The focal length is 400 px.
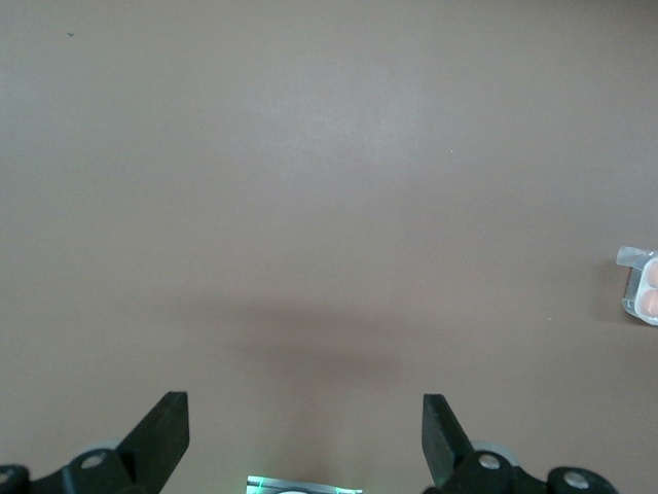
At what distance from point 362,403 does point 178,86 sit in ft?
1.87

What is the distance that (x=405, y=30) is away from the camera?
57.8 centimetres

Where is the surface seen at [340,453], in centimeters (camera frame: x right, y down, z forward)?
(1.4, 33.6, 66.0)

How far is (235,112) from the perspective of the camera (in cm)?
59.3

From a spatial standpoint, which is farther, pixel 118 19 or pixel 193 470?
pixel 193 470

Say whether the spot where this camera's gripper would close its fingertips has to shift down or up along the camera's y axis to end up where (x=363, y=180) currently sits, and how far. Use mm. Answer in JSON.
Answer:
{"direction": "up", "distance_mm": 170}

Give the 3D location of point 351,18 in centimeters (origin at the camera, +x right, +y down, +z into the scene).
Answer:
(2.8, -34.0, 57.6)

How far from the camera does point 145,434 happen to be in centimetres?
12.1

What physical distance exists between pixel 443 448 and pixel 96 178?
2.131ft

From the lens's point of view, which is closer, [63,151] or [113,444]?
[63,151]

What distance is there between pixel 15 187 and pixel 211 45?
0.37 m

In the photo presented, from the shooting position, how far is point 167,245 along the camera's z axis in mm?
618

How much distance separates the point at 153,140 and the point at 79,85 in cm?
13.4

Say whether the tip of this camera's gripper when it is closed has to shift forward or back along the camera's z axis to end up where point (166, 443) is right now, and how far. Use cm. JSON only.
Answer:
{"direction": "back", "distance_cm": 3.3}

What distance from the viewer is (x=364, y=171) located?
1.980ft

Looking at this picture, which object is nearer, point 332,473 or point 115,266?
point 115,266

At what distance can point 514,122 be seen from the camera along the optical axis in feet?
1.95

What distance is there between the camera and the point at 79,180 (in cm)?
60.6

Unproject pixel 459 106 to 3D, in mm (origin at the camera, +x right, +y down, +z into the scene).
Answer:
(189, -216, 592)

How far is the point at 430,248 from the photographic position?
24.32 inches

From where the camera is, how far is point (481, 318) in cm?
63.1

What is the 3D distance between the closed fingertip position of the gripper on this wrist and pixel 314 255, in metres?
0.46

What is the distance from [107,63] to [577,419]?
0.93m

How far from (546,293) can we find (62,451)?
835mm

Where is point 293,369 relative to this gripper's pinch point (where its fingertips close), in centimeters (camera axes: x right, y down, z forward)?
(-5.2, 12.9, 47.8)
